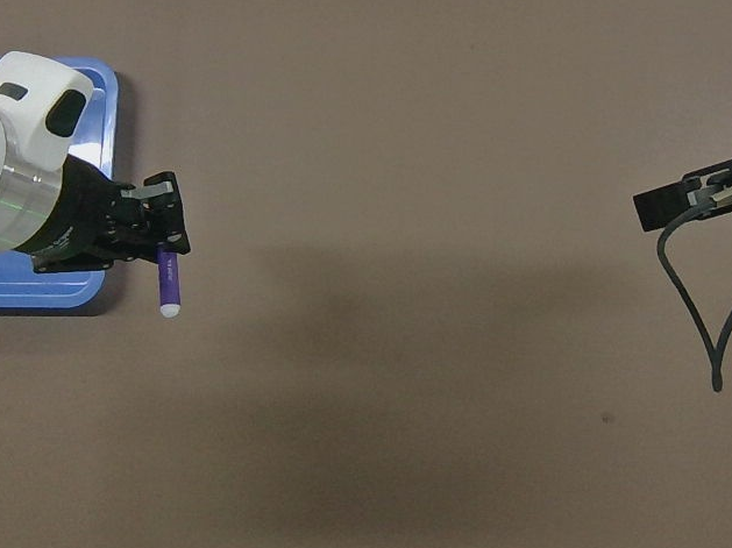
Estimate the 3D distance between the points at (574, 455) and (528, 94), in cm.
39.6
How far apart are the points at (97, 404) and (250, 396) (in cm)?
16.2
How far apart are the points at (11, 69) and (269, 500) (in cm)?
50.9
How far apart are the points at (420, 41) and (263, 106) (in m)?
0.19
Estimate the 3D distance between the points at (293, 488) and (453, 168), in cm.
37.9
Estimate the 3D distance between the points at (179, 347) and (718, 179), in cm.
59.7
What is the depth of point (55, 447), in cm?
82.8
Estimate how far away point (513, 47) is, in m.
0.91
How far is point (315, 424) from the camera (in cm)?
84.4
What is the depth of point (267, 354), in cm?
85.5
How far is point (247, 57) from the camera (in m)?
0.90
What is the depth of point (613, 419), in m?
0.85
